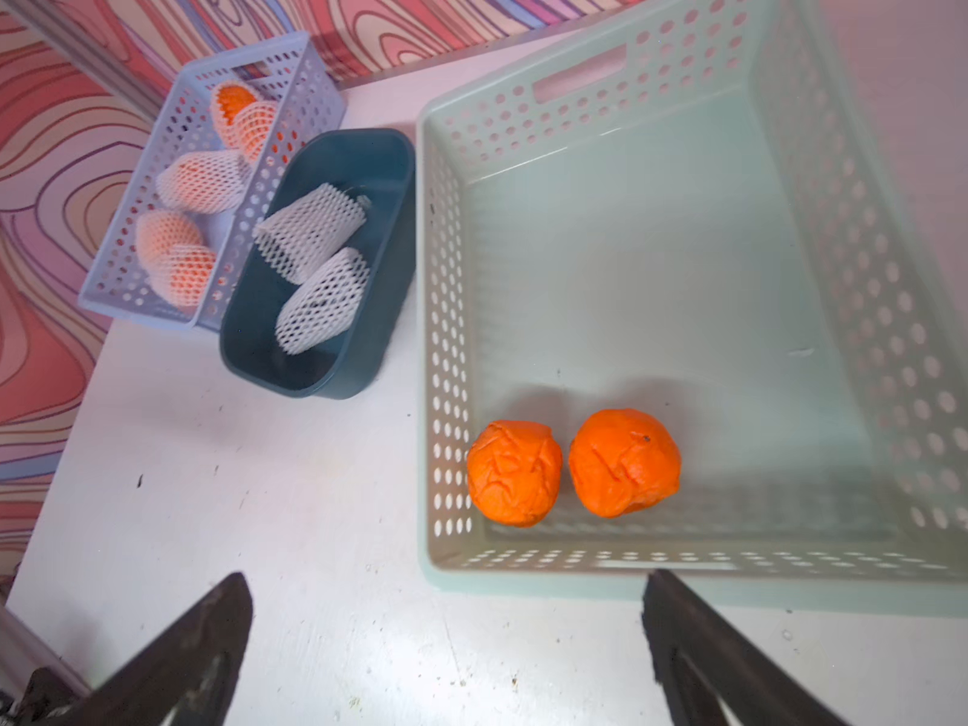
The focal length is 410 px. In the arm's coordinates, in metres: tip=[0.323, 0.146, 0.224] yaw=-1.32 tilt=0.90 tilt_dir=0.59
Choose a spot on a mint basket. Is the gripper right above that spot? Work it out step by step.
Mint basket: at (895, 314)
Where the gripper would land: (555, 558)
Error right in the image ≈ 0.170 m
Error up in the image ≈ 0.104 m
Image right, in the arm's axes = (cos(yaw), sin(yaw)) = (cos(-1.32), sin(-1.32)) = (0.248, -0.969)
Image up, in the arm's axes = (-sin(yaw), cos(yaw)) = (0.969, 0.248)
Move = error right * image right + error up * image up = 0.170 * (0.248, -0.969) + 0.104 * (0.969, 0.248) = (0.143, -0.139) m
Target = tip + move = (0.323, 0.146) + (0.143, -0.139) = (0.466, 0.007) m
Distance to move = sqrt(0.143^2 + (-0.139)^2) = 0.199 m
Lined up (within 0.02 m)? 0.199 >= 0.02, so no
